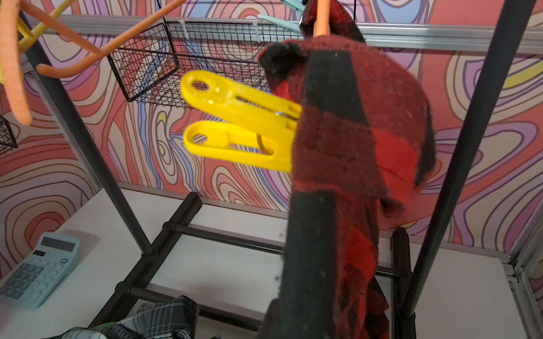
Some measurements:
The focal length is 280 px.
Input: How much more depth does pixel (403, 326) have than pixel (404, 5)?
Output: I'd say 6.5 cm.
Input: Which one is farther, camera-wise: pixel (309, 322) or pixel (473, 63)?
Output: Pixel (473, 63) sits farther back.
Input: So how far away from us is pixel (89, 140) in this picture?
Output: Estimated at 50.7 cm.
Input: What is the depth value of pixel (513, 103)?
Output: The camera is 44.2 cm from pixel (513, 103).
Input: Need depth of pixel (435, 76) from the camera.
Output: About 47.0 cm from the camera.
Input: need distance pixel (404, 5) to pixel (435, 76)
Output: It's about 13.0 cm.
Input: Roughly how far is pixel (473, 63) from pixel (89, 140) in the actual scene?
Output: It's about 66.3 cm.
